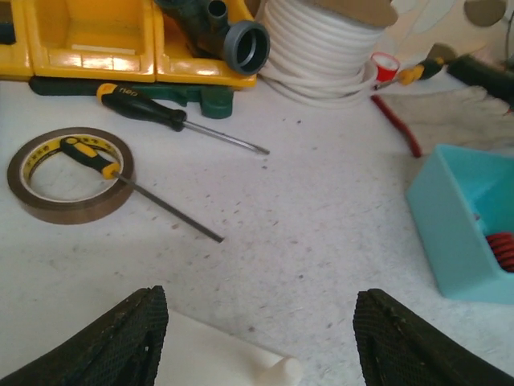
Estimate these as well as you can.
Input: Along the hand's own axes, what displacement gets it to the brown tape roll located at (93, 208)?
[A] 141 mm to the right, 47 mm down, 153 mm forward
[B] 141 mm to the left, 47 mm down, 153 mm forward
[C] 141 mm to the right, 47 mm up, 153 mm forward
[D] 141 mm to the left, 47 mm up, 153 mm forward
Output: [B] 141 mm to the left, 47 mm down, 153 mm forward
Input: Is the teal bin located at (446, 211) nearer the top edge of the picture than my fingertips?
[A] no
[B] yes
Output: [B] yes
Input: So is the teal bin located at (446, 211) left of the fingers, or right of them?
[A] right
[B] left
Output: [A] right
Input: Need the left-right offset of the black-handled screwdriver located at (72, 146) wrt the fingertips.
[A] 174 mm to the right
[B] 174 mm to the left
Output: [B] 174 mm to the left
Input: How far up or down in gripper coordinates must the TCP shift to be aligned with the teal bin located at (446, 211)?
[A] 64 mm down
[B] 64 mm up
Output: [A] 64 mm down
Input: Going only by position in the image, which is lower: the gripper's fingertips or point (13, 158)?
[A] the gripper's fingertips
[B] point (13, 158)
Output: [A] the gripper's fingertips
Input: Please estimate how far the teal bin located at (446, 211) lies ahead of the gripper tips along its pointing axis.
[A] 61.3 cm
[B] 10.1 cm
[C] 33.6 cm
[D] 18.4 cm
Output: [D] 18.4 cm
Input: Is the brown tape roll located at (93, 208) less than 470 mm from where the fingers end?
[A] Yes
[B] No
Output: [A] Yes
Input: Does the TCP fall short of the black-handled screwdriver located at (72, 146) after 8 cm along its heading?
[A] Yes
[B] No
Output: [A] Yes
